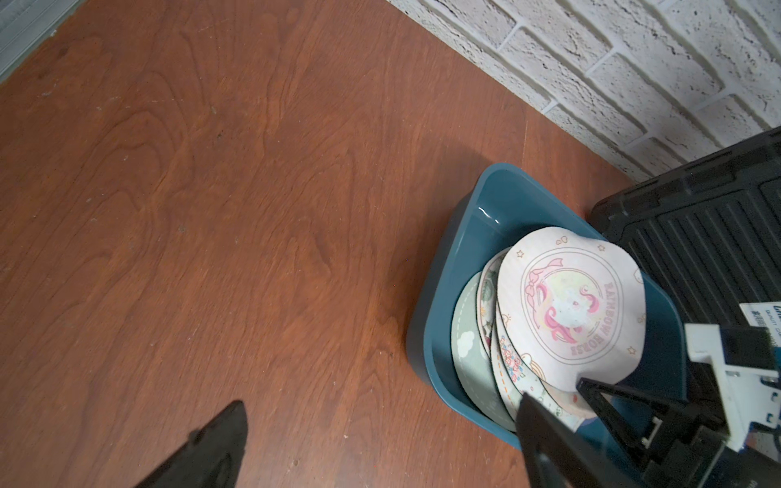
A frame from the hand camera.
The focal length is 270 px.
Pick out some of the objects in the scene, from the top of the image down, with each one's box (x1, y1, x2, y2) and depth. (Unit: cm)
blue plastic bin: [406, 163, 685, 476], 34.7 cm
white round paper coaster: [497, 227, 646, 392], 33.4 cm

